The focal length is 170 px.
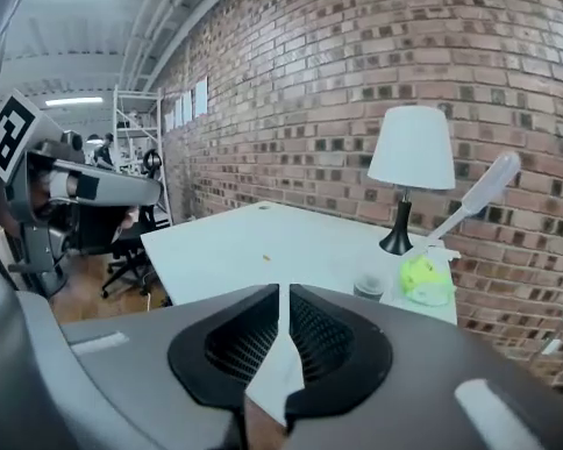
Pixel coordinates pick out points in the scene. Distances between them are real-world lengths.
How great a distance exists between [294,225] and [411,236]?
39.8cm

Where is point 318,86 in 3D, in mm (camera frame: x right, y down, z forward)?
(147, -549, 559)

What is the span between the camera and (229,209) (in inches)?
47.68

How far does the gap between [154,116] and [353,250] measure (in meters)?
3.08

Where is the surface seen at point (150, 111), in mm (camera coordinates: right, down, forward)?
(-2106, -1726, 2025)

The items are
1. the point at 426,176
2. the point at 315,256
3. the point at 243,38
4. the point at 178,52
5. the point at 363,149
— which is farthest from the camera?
the point at 178,52

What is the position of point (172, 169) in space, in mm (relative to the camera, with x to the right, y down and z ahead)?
(-1316, -638, 1835)

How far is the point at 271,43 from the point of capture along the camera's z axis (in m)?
0.60

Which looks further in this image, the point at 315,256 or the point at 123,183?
the point at 315,256

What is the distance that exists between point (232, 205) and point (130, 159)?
203.2 cm

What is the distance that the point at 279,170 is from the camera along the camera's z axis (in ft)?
2.69

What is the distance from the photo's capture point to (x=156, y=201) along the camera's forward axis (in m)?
0.15

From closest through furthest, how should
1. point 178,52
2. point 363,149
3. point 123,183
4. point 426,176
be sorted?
1. point 123,183
2. point 426,176
3. point 363,149
4. point 178,52

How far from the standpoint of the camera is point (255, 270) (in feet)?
1.28

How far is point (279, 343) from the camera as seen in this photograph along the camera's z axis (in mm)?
230

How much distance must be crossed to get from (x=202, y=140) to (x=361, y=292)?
143.5cm

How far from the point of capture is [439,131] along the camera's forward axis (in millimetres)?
245

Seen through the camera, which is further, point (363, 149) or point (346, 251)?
point (363, 149)

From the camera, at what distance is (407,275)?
0.32 meters

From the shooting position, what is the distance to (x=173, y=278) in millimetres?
341

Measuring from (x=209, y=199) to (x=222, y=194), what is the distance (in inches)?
8.68

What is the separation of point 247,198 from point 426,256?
36.59 inches
